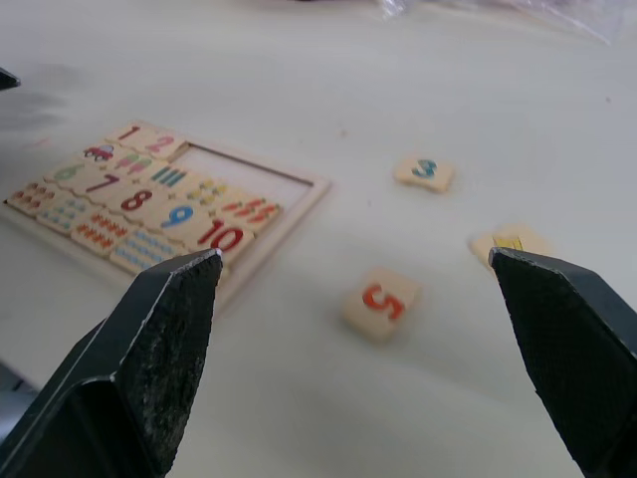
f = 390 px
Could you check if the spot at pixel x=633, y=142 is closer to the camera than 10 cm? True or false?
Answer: false
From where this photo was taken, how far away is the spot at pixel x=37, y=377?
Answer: around 17.5 cm
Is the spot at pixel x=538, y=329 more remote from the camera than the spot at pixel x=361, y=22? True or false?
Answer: false
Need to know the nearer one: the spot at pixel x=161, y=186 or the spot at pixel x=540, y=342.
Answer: the spot at pixel x=540, y=342
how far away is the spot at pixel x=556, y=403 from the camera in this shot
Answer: around 7.6 cm
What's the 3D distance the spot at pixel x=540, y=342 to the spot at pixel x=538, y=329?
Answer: around 0.3 cm
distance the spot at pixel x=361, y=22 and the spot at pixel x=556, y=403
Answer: around 48.4 cm
